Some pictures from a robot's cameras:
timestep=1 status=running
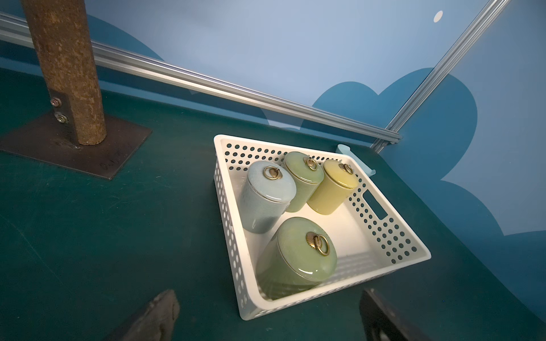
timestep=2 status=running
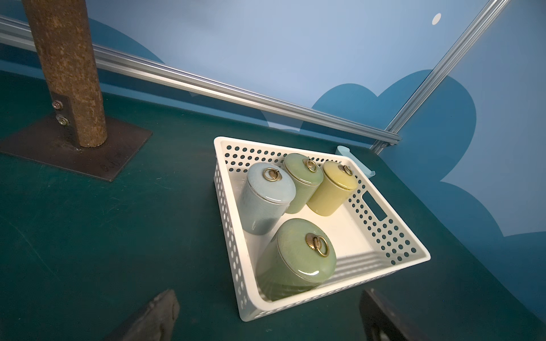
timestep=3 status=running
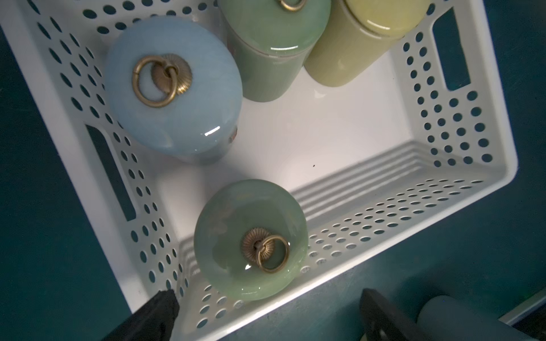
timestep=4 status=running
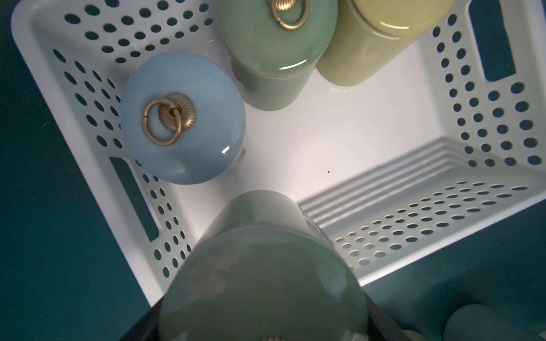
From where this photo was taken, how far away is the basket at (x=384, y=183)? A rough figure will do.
around 0.22 meters

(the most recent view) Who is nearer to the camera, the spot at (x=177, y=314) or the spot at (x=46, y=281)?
the spot at (x=177, y=314)

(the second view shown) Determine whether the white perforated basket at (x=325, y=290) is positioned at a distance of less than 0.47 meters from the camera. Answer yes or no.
yes

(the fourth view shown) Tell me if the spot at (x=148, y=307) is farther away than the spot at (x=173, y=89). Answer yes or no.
yes

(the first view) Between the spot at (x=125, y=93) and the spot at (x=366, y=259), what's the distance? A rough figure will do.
around 0.59 meters

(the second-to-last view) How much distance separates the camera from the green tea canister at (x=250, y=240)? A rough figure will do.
around 0.12 meters

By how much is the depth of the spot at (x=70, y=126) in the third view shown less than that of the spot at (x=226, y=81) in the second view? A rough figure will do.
0.37 meters

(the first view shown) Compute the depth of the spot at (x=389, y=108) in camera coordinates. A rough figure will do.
around 0.74 meters

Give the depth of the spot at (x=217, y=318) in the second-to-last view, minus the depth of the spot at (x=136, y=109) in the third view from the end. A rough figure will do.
-0.26 meters

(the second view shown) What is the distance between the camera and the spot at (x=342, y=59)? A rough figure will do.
around 0.54 meters

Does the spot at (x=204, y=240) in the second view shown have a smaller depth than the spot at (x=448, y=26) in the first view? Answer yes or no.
yes

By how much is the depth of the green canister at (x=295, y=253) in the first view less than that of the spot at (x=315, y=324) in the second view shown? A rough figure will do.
0.05 meters

